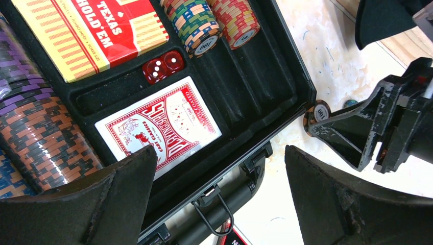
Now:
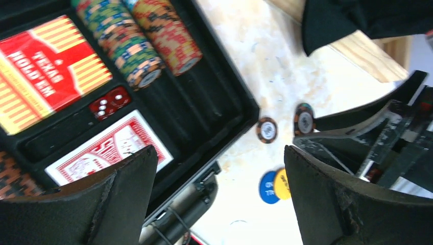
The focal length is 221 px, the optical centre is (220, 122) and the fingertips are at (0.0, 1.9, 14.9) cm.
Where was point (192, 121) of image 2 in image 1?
[243, 99]
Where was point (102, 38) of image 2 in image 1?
out of view
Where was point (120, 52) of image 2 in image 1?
[182, 11]
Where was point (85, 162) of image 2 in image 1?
[134, 123]
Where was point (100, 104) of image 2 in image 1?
[155, 65]
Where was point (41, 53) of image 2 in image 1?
[105, 3]
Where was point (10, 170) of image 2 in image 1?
[63, 116]
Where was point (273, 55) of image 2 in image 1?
[323, 46]
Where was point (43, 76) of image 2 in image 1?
[104, 26]
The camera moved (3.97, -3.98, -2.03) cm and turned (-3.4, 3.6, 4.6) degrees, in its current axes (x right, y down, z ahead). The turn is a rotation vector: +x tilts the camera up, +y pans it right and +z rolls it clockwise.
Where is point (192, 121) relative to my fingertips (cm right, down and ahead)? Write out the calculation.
In image 1: (243, 99)
Lens distortion: small
Without the rotation = (243, 99) rotated by (3.4, -3.6, -4.6) degrees = (227, 85)
Disparity in y = 85 − 121 = -36 px
Pixels from centre = 85 − 122 = -37 px
Depth = (focal length × move down − pixels from centre × move ahead) / disparity = (221 × (-3.98) − (-37) × (-2.03)) / (-36) = (-879.58 − 75.11) / (-36) = -954.69 / (-36) = 26.5 cm
Right of the camera = (x − centre x) × depth / focal length = (192 − 220) × 26.5 / 221 = -3.4 cm
Down from the camera = (y − centre y) × depth / focal length = (121 − 122) × 26.5 / 221 = -0.1 cm
Offset = (right, down, depth) − fingertips = (-3.4, -0.1, 26.5) − (0.0, 1.9, 14.9) = (-3.4, -2.0, 11.6) cm
Between the fingers? no
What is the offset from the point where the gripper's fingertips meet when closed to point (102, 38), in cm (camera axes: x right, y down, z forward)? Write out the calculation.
In image 1: out of view, so can't triangulate
Estimated depth ≈ 20.1 cm
Right of the camera ≈ -10.8 cm
Down from the camera ≈ -7.8 cm
Offset = (right, down, depth) − fingertips = (-10.8, -7.8, 20.1) − (0.0, 1.9, 14.9) = (-10.8, -9.7, 5.2) cm
Between the fingers? no
